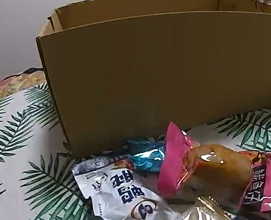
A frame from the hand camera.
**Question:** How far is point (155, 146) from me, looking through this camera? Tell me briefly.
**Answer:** Roughly 8 in.

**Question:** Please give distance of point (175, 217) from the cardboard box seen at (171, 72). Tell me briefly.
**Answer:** I get 5 in.

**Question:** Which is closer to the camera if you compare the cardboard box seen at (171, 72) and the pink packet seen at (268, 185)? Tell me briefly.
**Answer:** Looks like the pink packet.

